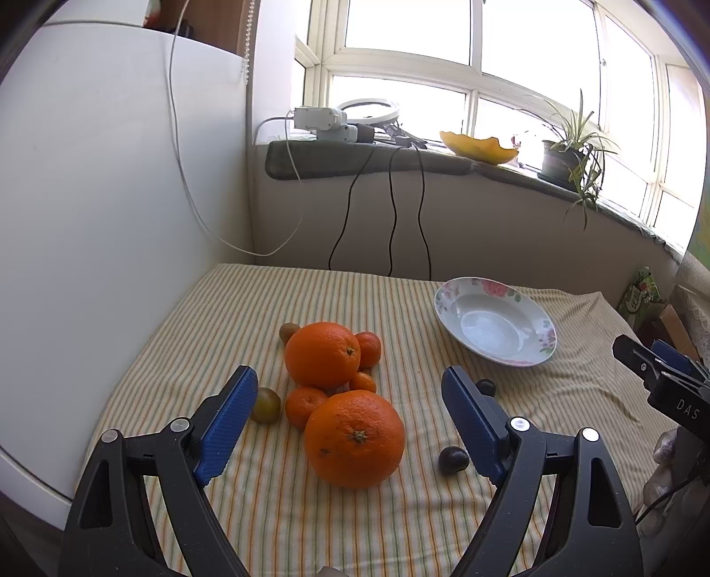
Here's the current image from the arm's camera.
How far does the spot at pixel [371, 69] lie from the point of view of this shot? Reply in plain English. -> About 87.9 centimeters.
Along the viewing direction, how far away is the spot at pixel [222, 478]? Reply in plain English. -> Somewhere near 15.9 centimeters.
If I'm looking through this camera, how far away is the spot at pixel [440, 268]? Reply in plain English. -> It's roughly 59.9 centimeters from the lens.
I'm checking: the spot at pixel [259, 124] further than 70 centimeters from the camera? (yes/no) -> no
Estimate the distance from the camera to the spot at pixel [455, 437]. Reply in plain English. -> 20.4 centimeters from the camera.
Which is farther out, the spot at pixel [200, 378] or the spot at pixel [400, 335]? Reply in plain English. -> I think the spot at pixel [400, 335].
